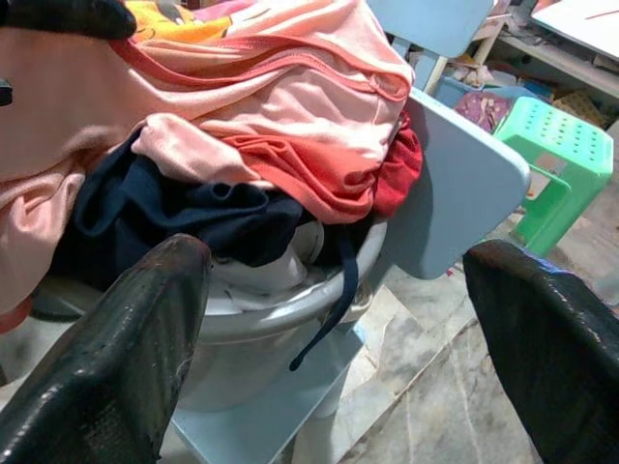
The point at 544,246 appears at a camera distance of 100.9cm.
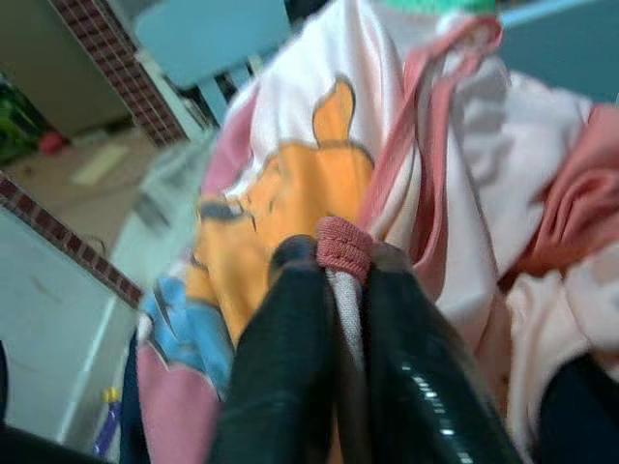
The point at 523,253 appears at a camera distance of 16.1cm.
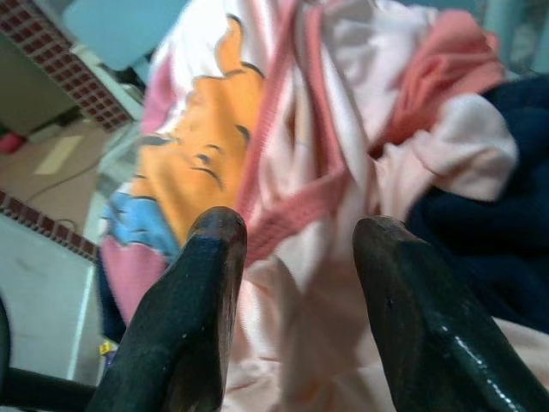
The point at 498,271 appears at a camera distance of 13.2cm.
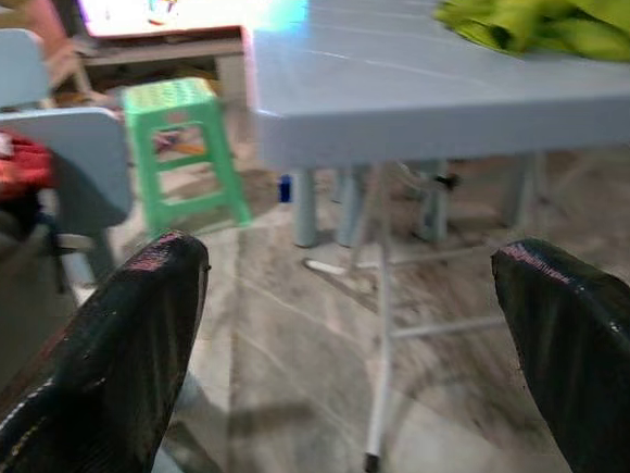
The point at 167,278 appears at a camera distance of 7.8cm.
